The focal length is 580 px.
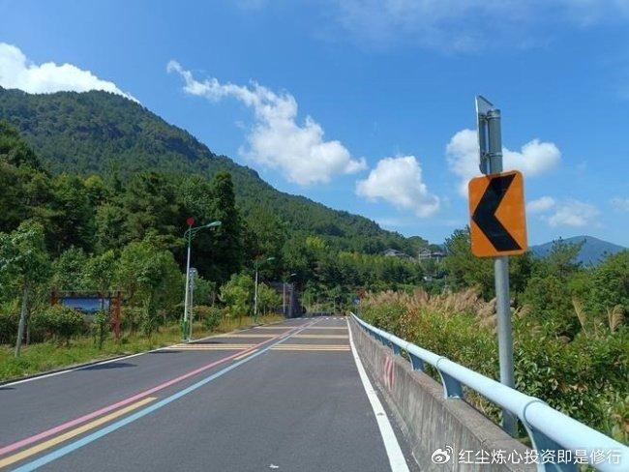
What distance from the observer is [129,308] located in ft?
106

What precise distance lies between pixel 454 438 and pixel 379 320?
55.0 feet

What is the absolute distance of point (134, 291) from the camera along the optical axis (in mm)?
32094

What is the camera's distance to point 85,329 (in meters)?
26.2

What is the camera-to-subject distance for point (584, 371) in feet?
23.3

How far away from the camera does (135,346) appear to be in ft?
77.0

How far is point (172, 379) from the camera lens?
12648 mm

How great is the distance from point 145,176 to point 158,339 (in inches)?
2016

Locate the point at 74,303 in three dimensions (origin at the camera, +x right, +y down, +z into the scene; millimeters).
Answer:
(-12180, 3407, 29578)

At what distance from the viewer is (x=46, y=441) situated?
6633 mm

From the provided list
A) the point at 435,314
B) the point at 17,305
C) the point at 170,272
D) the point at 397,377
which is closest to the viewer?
the point at 397,377

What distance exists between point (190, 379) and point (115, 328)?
15.9 meters

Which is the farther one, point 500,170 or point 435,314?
point 435,314

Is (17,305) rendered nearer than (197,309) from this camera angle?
Yes

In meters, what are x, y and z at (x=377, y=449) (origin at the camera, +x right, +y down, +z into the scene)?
(0.68, 2.31, 6.31)

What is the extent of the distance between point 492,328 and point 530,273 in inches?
2027

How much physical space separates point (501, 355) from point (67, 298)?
94.5ft

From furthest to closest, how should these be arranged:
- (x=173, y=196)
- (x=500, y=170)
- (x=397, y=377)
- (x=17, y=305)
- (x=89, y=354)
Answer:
(x=173, y=196) → (x=17, y=305) → (x=89, y=354) → (x=397, y=377) → (x=500, y=170)

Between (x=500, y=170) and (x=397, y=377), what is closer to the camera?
(x=500, y=170)

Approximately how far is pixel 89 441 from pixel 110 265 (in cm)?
2582

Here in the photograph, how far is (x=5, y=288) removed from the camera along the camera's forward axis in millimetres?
17016

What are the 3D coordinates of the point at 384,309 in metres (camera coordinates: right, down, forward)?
(2.52, 2.63, 21.00)

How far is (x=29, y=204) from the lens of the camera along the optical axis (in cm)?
6488
